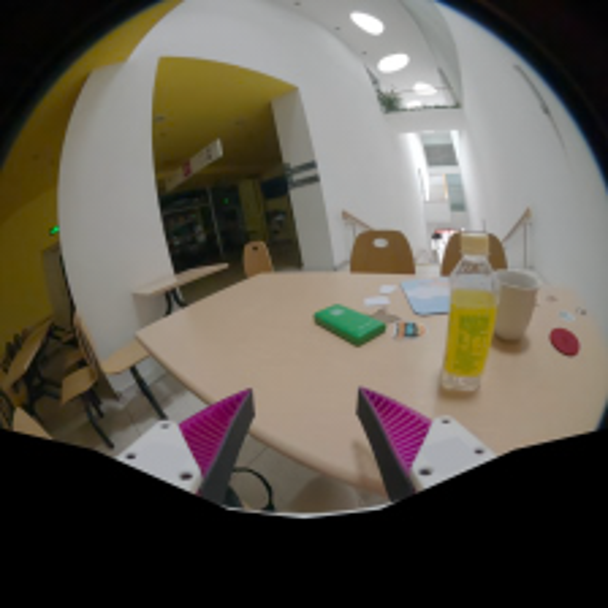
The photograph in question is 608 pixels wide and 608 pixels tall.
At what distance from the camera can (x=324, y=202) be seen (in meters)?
3.29

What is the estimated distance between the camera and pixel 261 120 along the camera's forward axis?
3.54 m

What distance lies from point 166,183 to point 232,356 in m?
4.65

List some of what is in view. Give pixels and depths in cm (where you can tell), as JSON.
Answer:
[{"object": "light wooden table", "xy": [299, 340], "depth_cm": 41.6}, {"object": "white cup", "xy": [517, 302]}]

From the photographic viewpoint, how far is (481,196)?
4.67 m

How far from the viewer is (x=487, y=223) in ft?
15.17

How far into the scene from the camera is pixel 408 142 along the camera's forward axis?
558.9 centimetres

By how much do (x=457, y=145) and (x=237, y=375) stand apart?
322.25 inches

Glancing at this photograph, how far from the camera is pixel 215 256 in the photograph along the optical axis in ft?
25.18

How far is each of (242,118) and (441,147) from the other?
5759 millimetres

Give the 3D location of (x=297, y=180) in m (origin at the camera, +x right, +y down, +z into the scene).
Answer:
(-0.112, -1.920, 3.381)

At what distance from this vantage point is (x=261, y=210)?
24.998 feet

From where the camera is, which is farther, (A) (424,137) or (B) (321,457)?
(A) (424,137)

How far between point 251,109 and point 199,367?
440.9cm

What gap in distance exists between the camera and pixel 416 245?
6.24 meters

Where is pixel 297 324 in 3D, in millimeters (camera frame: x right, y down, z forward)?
(-14, 43, 480)

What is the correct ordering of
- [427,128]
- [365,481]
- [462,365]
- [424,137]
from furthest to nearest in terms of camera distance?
[424,137], [427,128], [462,365], [365,481]

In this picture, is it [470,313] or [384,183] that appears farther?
[384,183]
